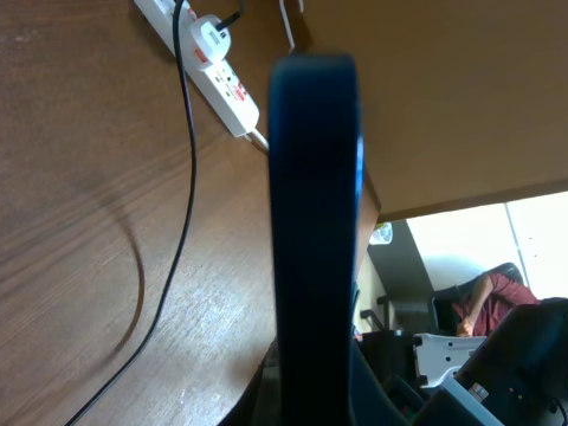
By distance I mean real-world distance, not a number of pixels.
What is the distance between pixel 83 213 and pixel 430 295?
111.95 inches

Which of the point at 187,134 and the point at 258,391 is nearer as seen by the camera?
the point at 258,391

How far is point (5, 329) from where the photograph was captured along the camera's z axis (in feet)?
0.938

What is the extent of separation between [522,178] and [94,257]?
32.16 inches

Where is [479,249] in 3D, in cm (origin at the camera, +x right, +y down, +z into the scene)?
(140.4, 25.8, 263.3)

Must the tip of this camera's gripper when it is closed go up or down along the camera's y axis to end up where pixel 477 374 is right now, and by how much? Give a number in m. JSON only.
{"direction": "down", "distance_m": 0.054}

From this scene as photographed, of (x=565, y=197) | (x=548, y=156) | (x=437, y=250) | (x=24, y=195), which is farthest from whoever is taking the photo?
(x=437, y=250)

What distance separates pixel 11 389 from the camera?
28.0cm

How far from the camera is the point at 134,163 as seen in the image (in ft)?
1.328

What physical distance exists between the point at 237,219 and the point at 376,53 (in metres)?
0.532

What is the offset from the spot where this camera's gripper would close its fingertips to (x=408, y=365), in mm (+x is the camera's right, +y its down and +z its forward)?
(147, 155, 368)

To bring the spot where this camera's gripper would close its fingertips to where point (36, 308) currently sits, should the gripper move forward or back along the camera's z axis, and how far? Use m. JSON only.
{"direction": "forward", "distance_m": 0.209}

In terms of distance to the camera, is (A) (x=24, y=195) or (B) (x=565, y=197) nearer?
(A) (x=24, y=195)

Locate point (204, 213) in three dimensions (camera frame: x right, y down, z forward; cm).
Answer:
(-9.4, 0.1, 46.9)

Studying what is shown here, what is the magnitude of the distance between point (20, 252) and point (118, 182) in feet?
0.354

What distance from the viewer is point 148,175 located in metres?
0.415

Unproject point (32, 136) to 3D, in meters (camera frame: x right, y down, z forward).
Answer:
(-0.204, -0.062, 0.330)

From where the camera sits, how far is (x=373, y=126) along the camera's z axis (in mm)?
889

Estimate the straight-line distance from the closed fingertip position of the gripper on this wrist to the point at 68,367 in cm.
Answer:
29.2

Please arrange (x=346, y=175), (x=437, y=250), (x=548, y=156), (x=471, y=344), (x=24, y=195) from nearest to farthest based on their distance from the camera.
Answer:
1. (x=346, y=175)
2. (x=24, y=195)
3. (x=471, y=344)
4. (x=548, y=156)
5. (x=437, y=250)

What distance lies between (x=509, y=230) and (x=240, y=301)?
257.1 centimetres

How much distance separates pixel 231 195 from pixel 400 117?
0.507 meters

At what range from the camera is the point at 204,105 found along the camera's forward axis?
0.512m

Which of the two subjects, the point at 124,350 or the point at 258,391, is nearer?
the point at 258,391

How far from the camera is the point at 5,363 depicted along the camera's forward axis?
281 millimetres

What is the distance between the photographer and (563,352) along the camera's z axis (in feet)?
0.600

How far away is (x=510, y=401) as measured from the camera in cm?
18.2
